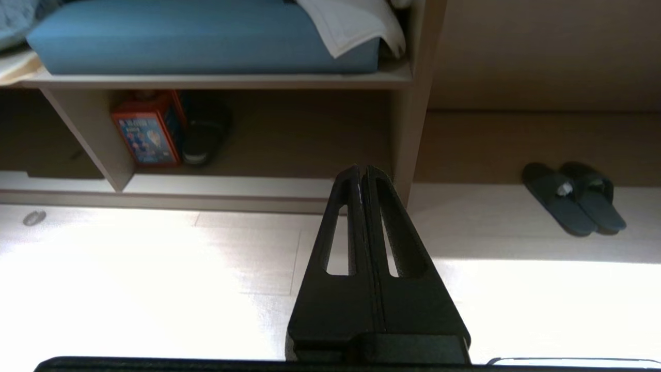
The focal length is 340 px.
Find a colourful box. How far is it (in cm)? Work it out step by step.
Position in the image: (145, 119)
Edge pixels: (140, 100), (160, 165)
Size in the image = sqrt((160 - 140)**2 + (165 - 100)**2) = 68 px
Real size ~ 19.5 cm
Distance = focal length * real size / size in the image = 340 * 19.5 / 68 = 97.5 cm
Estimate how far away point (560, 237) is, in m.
0.907
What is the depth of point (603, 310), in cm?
77.6
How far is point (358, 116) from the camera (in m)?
1.177
